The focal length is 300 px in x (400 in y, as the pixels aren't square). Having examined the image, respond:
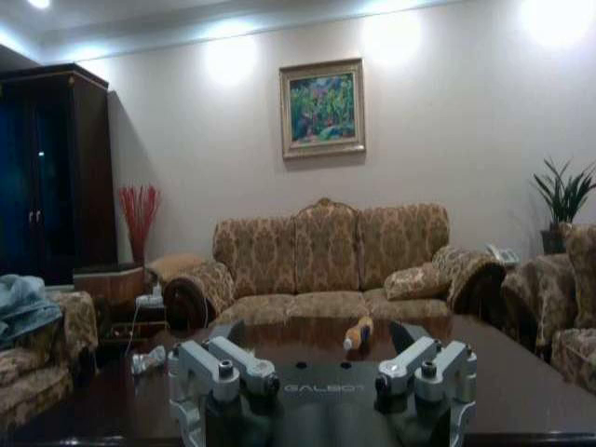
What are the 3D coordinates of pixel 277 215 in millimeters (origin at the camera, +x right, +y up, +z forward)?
(-227, 104, 2960)

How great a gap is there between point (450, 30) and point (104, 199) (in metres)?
3.527

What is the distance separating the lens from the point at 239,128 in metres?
2.985

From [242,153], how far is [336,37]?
1.224 m

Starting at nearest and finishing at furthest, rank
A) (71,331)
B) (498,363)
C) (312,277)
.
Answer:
1. (498,363)
2. (71,331)
3. (312,277)

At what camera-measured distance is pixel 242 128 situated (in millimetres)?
2981

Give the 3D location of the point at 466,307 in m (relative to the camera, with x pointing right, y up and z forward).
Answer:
(1.042, -0.367, 1.888)

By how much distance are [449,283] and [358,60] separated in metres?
1.718

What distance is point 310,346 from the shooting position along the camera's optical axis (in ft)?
4.193

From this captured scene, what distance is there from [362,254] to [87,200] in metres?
2.547

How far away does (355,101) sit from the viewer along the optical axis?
2.840 m

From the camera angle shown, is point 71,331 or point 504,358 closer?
point 504,358

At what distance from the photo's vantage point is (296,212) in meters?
2.940

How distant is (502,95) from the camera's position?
270.8cm

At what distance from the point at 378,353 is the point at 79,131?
297.3 centimetres

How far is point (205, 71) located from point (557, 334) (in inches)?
122.90

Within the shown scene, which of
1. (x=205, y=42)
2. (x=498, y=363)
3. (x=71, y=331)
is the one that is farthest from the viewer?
(x=205, y=42)

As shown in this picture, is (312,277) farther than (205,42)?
No

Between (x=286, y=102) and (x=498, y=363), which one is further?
(x=286, y=102)

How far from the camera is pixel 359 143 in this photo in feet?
9.330

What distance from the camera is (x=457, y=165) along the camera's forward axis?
276.7cm

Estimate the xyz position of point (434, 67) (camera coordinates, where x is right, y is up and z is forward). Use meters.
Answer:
(1.237, 1.122, 2.768)

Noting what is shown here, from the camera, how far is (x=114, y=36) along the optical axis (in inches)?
122.70
